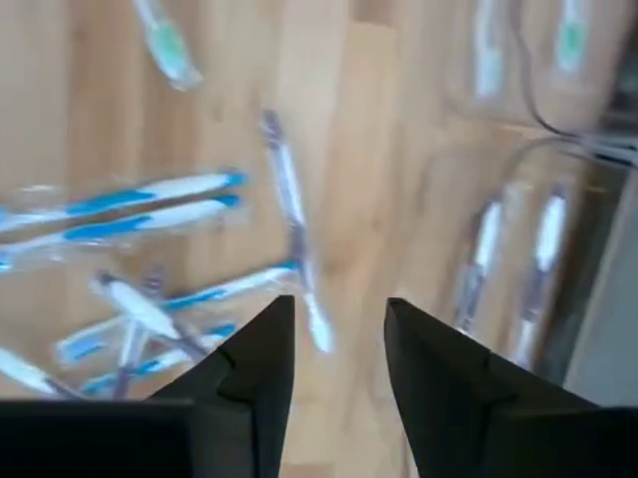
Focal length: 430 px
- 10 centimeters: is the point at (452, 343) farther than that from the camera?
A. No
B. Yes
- A
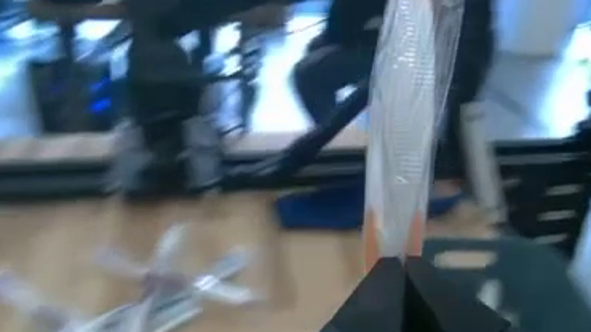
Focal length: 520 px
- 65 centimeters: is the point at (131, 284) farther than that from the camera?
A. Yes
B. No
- B
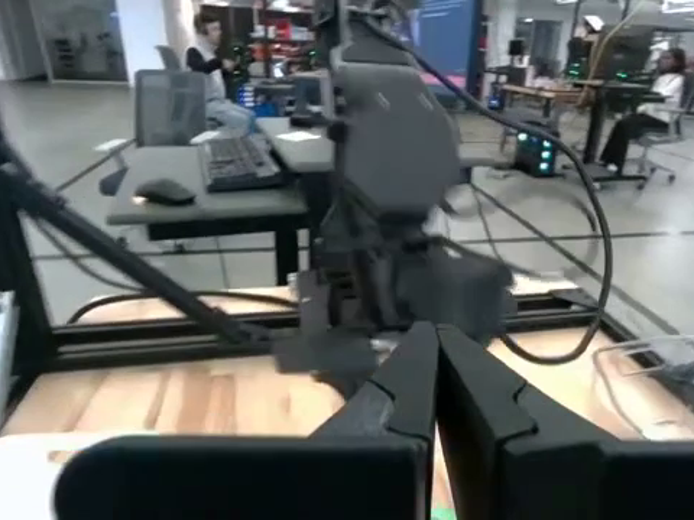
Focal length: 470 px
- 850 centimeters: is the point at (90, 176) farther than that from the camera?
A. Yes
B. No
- B
